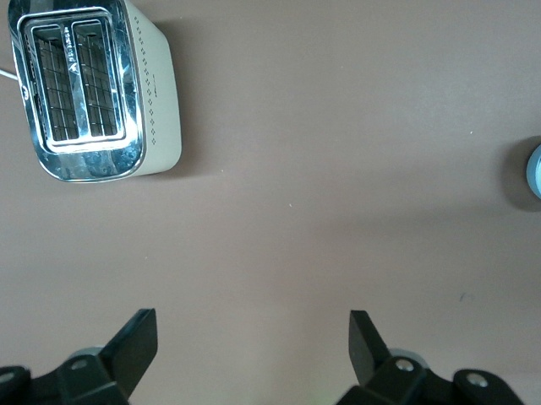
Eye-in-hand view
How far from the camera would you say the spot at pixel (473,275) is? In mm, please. 615 mm from the camera.
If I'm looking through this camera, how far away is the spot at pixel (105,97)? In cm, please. About 45.1 cm from the camera.
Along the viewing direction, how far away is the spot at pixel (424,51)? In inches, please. Looks like 21.8 in.
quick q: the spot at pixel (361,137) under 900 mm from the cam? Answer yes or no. yes
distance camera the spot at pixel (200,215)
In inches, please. 24.3 in from the camera.
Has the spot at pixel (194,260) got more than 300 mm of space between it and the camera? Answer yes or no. yes
